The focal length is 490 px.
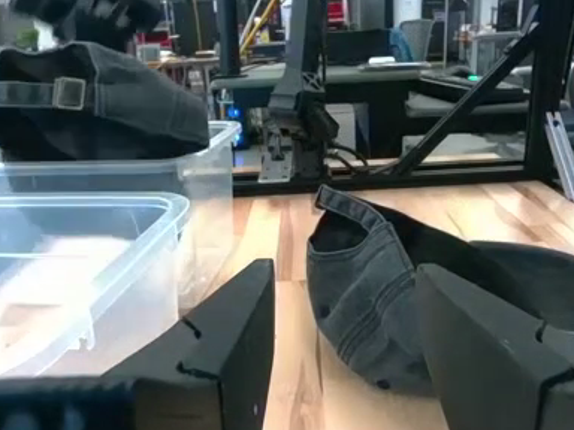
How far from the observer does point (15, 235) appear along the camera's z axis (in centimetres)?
38.9

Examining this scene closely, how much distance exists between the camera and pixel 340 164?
799 millimetres

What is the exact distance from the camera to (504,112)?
29.83 inches

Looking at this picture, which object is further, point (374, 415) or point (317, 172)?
point (317, 172)

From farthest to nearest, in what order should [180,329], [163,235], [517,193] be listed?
[517,193] > [163,235] > [180,329]

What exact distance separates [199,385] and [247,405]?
1.00 inches

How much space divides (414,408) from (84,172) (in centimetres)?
29.7

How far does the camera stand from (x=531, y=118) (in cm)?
69.3

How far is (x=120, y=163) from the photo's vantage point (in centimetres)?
37.9

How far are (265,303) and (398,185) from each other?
2.128 feet

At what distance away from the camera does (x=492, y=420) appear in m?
0.073

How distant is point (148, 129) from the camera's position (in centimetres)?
39.4

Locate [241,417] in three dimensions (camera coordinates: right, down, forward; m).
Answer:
(-0.007, 0.030, 0.073)

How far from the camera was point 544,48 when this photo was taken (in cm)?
65.3

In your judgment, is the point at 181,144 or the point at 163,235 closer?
the point at 163,235

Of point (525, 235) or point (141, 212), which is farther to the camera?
point (525, 235)

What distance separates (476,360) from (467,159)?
757 mm

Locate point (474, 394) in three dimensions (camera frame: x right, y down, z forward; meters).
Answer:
(0.031, 0.030, 0.079)

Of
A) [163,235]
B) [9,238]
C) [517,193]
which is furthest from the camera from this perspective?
[517,193]

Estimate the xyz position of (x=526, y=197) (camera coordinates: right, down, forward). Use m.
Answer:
(0.321, -0.023, 0.631)

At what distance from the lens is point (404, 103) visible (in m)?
1.031

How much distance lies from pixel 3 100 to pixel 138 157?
104 millimetres
